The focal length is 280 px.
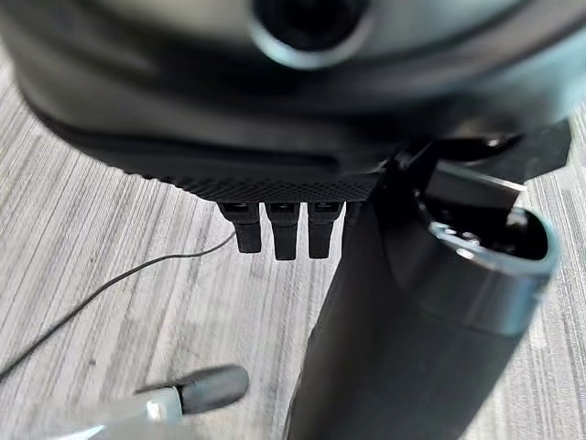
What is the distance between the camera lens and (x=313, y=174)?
7.3 centimetres

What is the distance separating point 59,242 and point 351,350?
775 mm

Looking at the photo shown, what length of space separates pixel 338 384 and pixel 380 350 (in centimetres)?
2.2

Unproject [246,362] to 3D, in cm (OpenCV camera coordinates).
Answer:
(-12.3, 27.4, 57.8)

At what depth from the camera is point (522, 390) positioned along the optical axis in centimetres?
59.2

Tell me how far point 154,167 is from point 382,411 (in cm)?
9.0

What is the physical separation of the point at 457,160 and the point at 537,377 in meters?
0.797

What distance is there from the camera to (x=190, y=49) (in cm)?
4.6

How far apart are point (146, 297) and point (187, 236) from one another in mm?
154

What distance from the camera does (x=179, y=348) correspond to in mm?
574

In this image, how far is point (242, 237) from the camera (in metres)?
0.165

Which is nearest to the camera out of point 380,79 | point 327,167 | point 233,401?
point 380,79

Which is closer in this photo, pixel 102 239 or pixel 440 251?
pixel 440 251

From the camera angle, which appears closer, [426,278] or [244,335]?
[426,278]

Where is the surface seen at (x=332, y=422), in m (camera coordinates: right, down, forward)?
(0.009, 0.062, 0.091)

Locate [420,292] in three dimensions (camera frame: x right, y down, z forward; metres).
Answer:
(0.027, 0.015, 0.066)

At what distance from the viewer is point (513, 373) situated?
1.963 feet

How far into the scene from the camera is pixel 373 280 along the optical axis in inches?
2.96

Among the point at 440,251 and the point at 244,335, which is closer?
the point at 440,251

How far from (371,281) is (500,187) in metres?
0.037

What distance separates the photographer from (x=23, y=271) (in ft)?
1.934

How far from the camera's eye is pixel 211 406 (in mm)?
508

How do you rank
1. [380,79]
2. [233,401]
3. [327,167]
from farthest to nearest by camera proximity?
1. [233,401]
2. [327,167]
3. [380,79]
